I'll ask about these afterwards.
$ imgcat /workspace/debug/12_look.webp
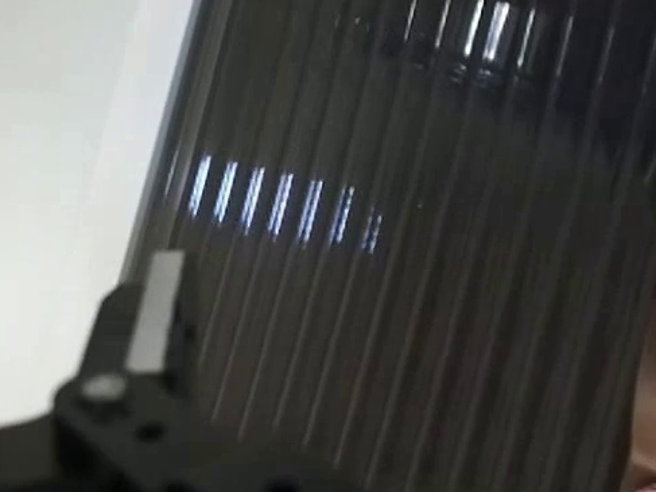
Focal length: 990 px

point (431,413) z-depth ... 0.255 meters.
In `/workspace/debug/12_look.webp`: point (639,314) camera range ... 0.226 meters.
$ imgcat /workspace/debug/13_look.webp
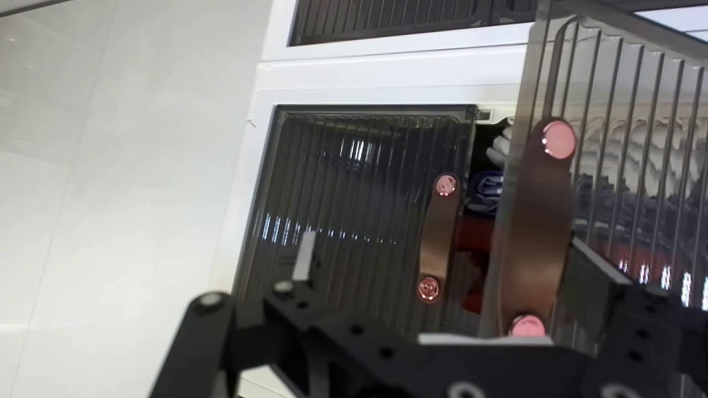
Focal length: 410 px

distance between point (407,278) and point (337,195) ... 0.093 meters.
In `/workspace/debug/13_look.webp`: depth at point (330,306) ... 0.326 meters.
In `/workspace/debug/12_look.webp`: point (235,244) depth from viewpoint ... 0.301 meters.
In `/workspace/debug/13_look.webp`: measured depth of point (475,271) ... 0.373 meters.
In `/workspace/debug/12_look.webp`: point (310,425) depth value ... 0.276 meters.
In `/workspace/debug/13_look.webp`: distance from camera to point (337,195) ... 0.344 meters.
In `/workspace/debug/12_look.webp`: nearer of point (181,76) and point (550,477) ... Point (550,477).
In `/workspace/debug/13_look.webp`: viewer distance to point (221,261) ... 0.382 meters.
